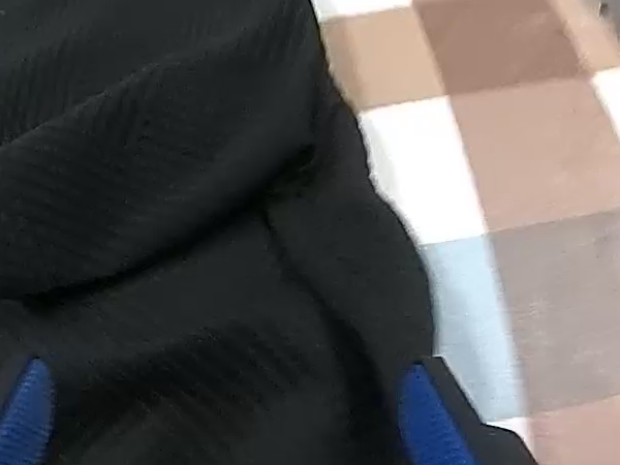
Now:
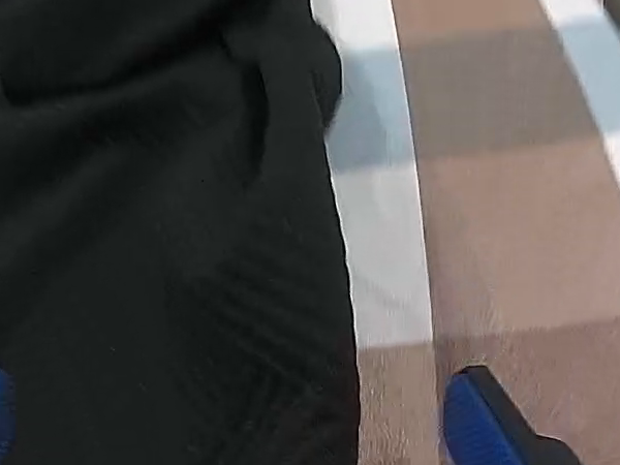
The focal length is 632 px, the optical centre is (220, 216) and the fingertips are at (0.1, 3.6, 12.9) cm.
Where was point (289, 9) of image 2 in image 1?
[349, 181]
